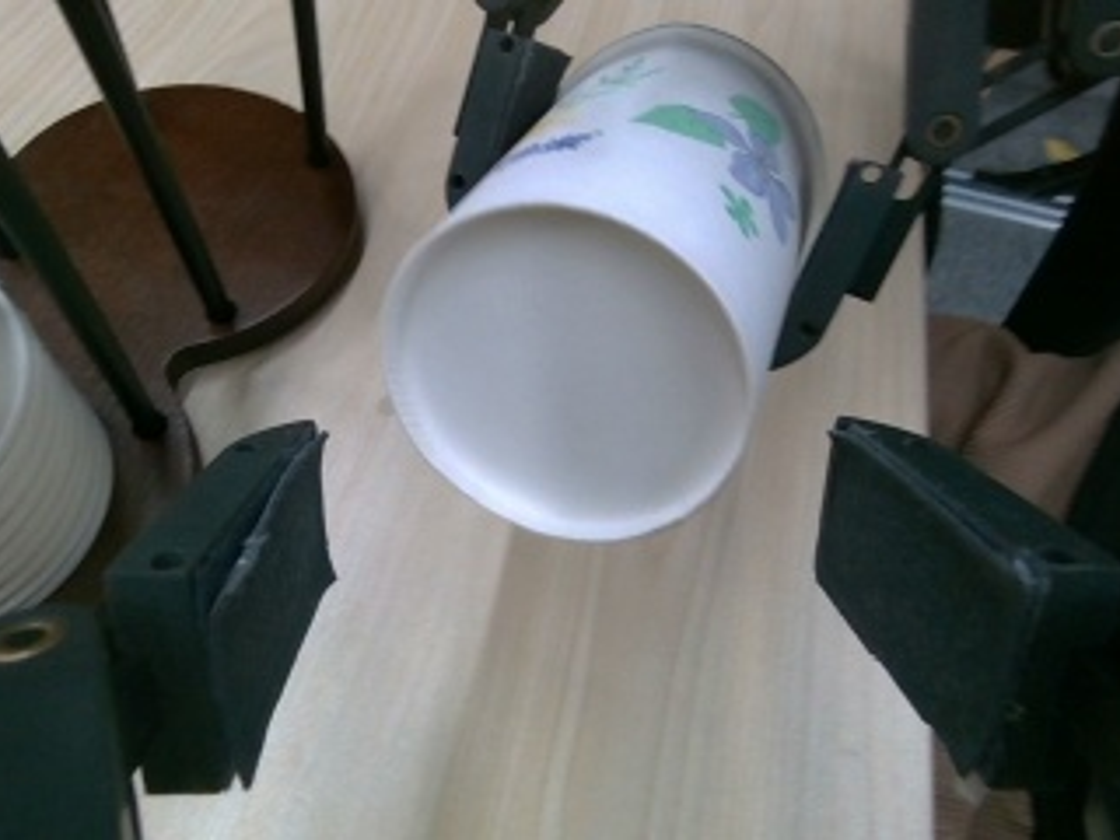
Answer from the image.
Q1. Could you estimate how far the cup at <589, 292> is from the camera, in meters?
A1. Looks like 0.10 m.

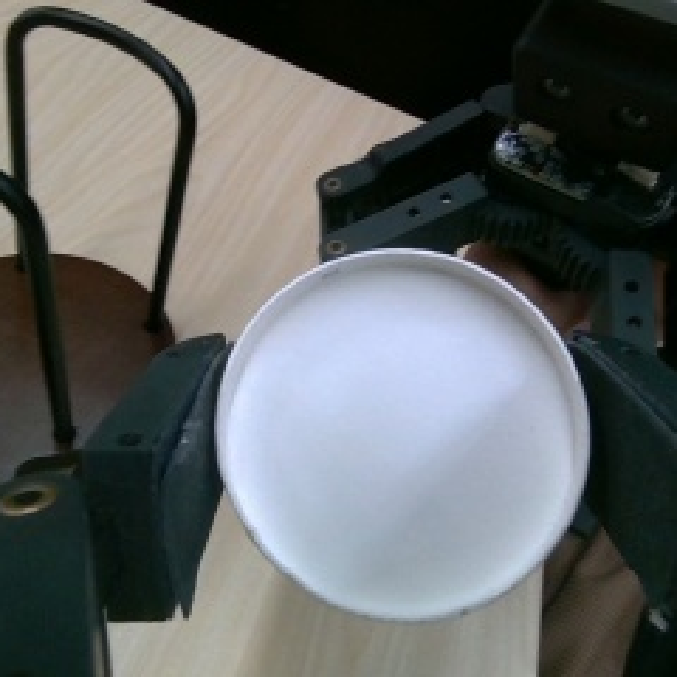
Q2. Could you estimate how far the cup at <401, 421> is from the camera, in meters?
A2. Looks like 0.08 m.

